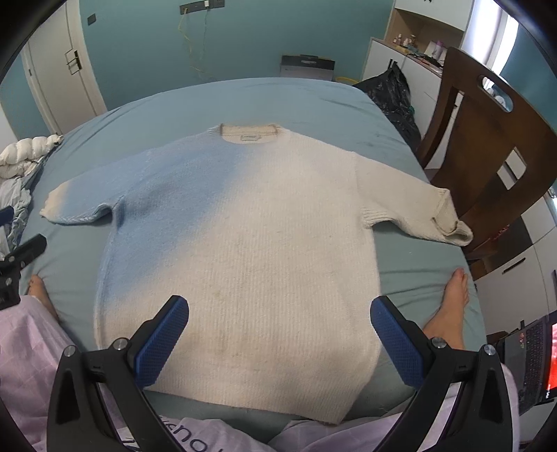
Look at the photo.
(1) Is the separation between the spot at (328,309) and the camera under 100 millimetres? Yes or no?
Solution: no
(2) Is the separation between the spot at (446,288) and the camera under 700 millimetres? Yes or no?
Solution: yes
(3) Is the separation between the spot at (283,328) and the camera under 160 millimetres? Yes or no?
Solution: no
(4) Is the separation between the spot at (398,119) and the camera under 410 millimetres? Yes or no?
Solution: no
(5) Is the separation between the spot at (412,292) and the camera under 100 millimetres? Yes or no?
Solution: no
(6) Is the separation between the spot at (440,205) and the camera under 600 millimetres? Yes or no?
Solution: yes
